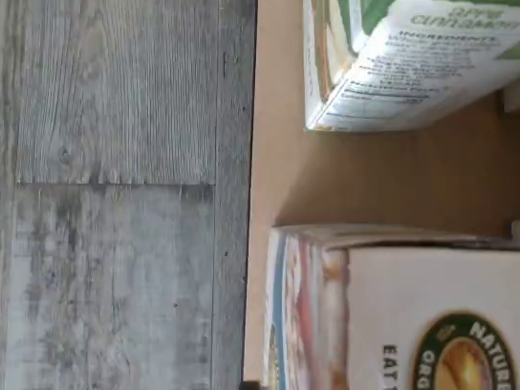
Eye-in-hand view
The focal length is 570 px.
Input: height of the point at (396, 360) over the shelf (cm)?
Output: 20.4
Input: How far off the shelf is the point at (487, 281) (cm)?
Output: 20.3
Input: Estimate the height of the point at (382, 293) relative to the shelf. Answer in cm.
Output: 20.4
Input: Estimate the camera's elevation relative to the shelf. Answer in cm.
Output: 31.8
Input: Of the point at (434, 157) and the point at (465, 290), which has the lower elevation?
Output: point at (434, 157)
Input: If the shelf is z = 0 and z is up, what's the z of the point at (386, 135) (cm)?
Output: 0.0
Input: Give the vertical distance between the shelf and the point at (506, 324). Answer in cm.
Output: 20.3
